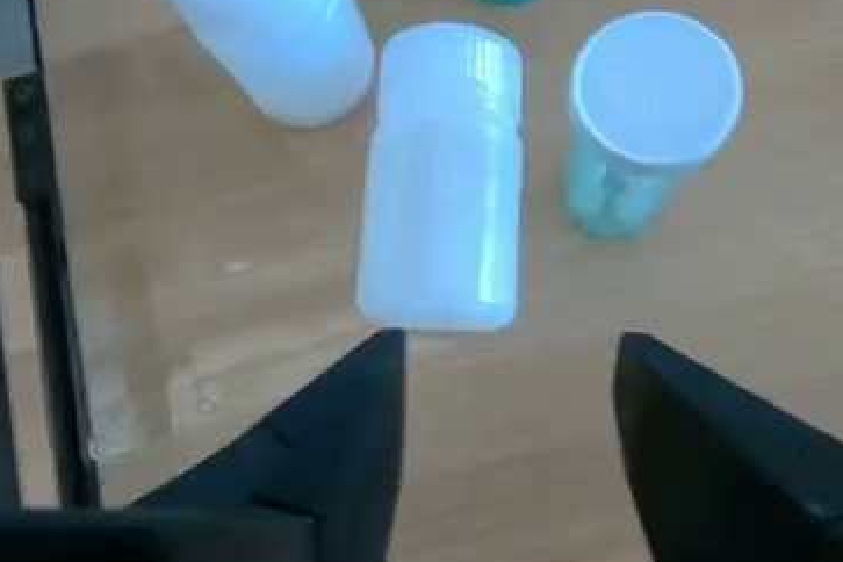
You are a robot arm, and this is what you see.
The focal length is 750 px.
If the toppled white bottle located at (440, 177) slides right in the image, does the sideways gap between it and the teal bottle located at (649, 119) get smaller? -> Yes.
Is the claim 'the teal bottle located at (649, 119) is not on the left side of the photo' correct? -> Yes.
